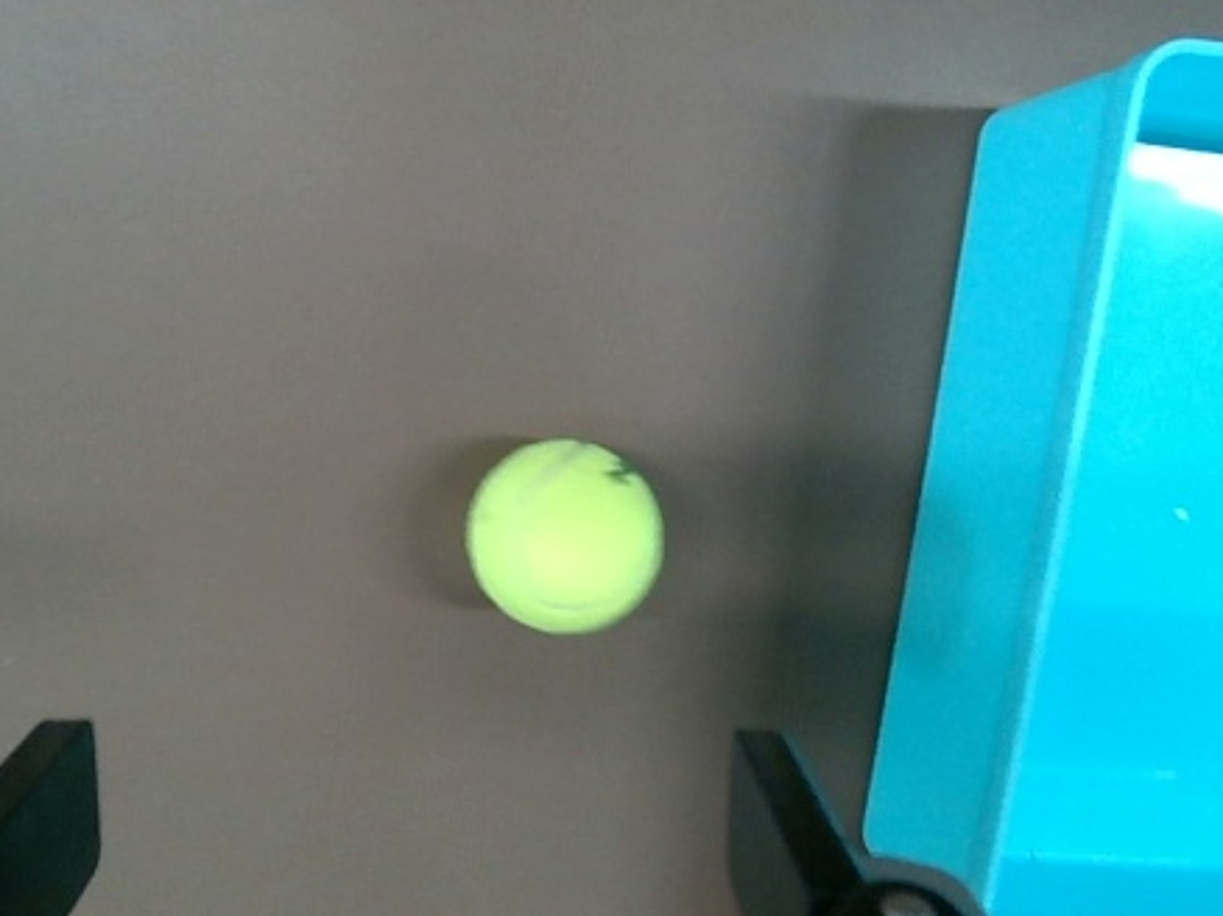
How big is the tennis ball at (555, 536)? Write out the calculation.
Physical size ≈ 6.6 cm
Endpoints: (467, 536), (663, 536)
Size in the image = 663 − 467 = 196 px
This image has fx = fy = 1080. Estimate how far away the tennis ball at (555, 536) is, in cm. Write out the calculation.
Distance from the camera = focal length × physical size / size in the image = 1080 × 6.6 / 196 = 36.4 cm
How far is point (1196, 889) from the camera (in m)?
0.44
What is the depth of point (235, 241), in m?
0.39
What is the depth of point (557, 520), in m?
0.35
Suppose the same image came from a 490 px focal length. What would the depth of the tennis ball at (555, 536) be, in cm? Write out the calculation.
Distance from the camera = focal length × physical size / size in the image = 490 × 6.6 / 196 = 16.5 cm
